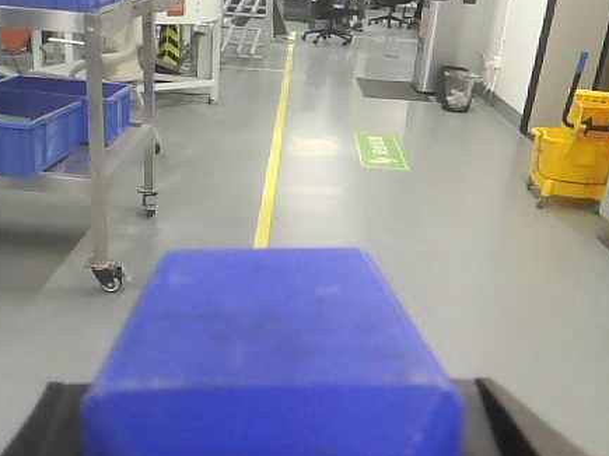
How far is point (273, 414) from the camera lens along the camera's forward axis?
0.243 ft

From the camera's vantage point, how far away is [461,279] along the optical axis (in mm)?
2502

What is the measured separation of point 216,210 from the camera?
293.5 cm

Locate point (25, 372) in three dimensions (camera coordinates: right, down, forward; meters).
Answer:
(-0.723, 0.376, 1.761)

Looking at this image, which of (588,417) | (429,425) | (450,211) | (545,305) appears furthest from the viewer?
(450,211)

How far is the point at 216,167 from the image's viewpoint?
346.2 centimetres

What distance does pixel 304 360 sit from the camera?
83 millimetres

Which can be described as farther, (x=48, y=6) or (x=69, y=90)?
(x=69, y=90)

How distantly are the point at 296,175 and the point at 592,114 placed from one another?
1369 millimetres

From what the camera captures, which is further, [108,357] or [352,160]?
[352,160]

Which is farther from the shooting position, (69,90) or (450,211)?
(450,211)

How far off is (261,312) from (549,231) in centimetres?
307.0

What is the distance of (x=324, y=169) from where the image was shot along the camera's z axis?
356.4cm

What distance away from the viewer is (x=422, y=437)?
2.82 inches

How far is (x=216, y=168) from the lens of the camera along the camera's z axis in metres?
3.44

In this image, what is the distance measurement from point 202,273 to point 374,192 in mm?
3197

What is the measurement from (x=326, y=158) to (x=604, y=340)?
6.191ft

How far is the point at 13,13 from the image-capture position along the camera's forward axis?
1915 mm

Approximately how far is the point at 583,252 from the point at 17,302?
83.32 inches

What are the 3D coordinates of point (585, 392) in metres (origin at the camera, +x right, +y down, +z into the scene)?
(0.762, 0.448, 1.925)

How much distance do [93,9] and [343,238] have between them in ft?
4.29

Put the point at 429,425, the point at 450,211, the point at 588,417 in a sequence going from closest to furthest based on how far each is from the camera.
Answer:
the point at 429,425, the point at 588,417, the point at 450,211

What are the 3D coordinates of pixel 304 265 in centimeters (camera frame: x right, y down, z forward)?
(0.0, 0.6, 11.1)
